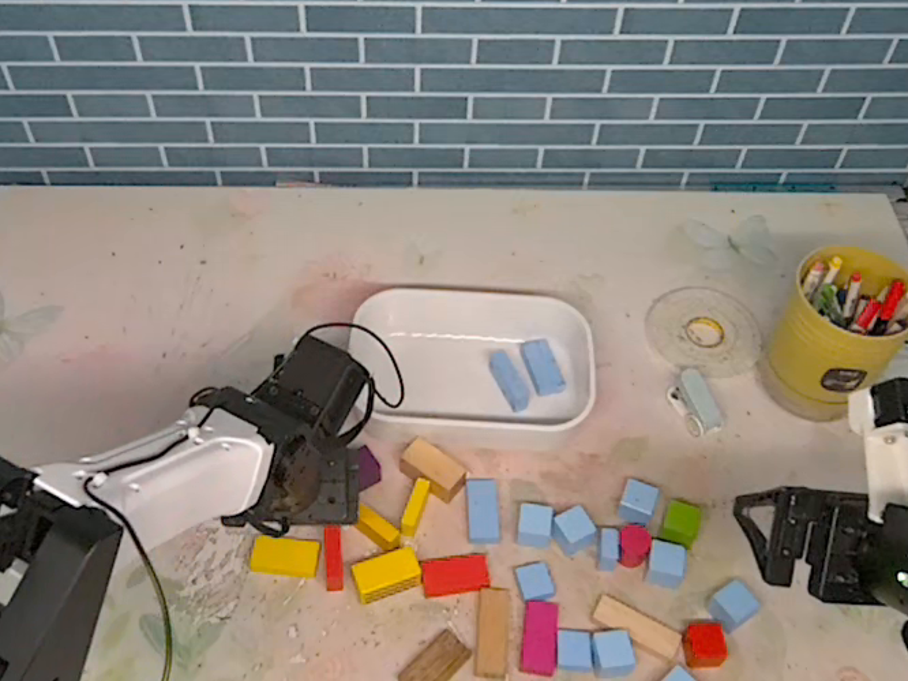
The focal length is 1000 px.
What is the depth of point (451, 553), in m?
0.943
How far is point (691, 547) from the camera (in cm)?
93.1
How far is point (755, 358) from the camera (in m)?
1.073
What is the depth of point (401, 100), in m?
1.166
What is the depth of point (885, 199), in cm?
124.5
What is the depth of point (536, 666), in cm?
86.5
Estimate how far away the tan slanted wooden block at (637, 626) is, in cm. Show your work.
Edges: (592, 603), (682, 648)
Actual size ≈ 8.5 cm
Size in pixels = √((682 − 592)² + (648 − 603)²) = 101 px
Distance from the camera = focal length × actual size / size in pixels = 1000 × 8.5 / 101 = 84.2 cm
